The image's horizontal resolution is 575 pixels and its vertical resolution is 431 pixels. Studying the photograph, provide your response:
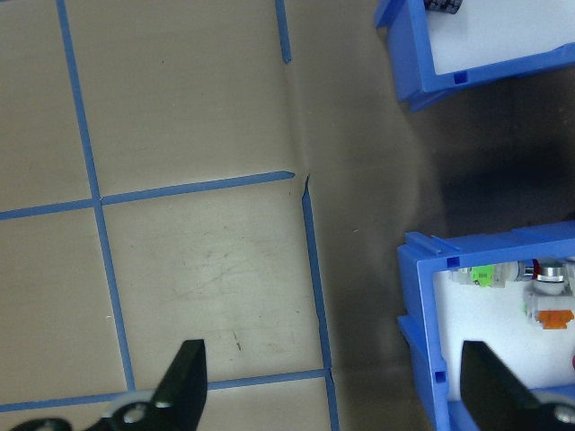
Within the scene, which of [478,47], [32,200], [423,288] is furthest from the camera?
[32,200]

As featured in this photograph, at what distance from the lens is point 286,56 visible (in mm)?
456

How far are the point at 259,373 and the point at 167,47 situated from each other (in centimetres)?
39.1

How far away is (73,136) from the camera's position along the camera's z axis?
1.562 ft

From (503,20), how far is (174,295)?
1.539ft

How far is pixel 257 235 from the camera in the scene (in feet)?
1.572

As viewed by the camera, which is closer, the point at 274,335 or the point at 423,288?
the point at 423,288

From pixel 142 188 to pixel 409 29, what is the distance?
0.326 m

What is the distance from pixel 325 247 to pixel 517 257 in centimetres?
20.1

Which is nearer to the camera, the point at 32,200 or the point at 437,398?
the point at 437,398

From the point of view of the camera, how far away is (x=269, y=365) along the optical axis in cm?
49.6

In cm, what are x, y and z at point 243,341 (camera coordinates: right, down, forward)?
(-5.7, 15.0, 49.4)

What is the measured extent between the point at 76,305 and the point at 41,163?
6.78 inches

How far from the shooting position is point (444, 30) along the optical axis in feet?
1.423

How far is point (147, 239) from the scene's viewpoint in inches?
19.12

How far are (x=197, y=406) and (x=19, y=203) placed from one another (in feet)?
1.528

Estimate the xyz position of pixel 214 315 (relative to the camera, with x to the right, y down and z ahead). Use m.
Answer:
(-0.091, 0.118, 0.492)

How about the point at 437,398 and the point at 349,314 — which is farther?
the point at 349,314

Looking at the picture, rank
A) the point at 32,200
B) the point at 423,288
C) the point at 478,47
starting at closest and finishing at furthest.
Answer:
the point at 423,288 < the point at 478,47 < the point at 32,200

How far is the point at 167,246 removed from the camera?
485mm

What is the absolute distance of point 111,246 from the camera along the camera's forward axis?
0.488 m

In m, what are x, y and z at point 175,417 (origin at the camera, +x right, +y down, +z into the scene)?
(-0.031, 0.053, 0.110)

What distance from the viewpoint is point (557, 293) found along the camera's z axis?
0.414 m
